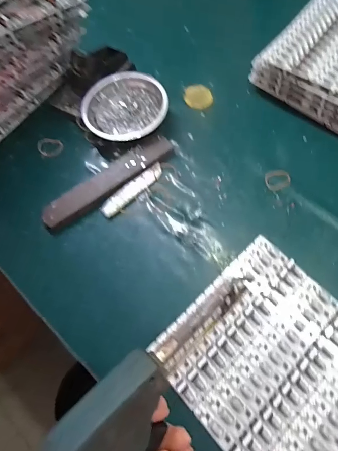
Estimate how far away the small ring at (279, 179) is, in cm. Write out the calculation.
Endpoints: (264, 181), (290, 181)
Physical size ~ 3.7 cm
Apparent size = 290 - 264 = 26 px
Focal length ~ 330 px
Distance = focal length * physical size / apparent size = 330 * 3.7 / 26 = 47.0 cm
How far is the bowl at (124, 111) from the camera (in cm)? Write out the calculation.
Endpoints: (80, 106), (168, 106)
Physical size ~ 13.3 cm
Apparent size = 168 - 80 = 88 px
Distance = focal length * physical size / apparent size = 330 * 13.3 / 88 = 49.9 cm
